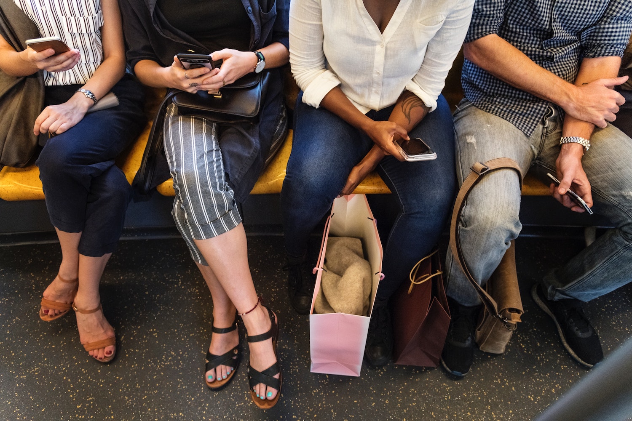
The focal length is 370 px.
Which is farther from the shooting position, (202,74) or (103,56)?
(103,56)

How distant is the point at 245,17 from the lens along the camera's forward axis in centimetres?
131

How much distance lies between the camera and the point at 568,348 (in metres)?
1.41

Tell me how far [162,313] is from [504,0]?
1.72 meters

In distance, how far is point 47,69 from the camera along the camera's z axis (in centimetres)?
124

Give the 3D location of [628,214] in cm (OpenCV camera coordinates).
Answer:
(101, 1, 118)

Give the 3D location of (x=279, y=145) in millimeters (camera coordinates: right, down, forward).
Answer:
(-141, -255, 1432)

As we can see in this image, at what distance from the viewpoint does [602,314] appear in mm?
1533

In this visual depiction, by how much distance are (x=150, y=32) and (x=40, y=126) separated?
1.65ft

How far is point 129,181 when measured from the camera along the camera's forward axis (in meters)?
1.40

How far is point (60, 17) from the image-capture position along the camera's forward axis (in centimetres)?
126

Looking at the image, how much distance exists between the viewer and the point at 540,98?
4.22 feet

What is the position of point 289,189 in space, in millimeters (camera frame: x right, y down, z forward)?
(-89, -70, 1229)

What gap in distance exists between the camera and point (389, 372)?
136 cm

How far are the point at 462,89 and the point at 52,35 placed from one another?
164 centimetres

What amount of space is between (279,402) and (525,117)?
1330 mm

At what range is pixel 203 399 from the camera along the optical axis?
1.30 m

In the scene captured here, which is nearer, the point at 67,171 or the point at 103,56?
the point at 67,171

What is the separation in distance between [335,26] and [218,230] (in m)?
0.73

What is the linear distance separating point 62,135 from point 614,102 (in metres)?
1.88
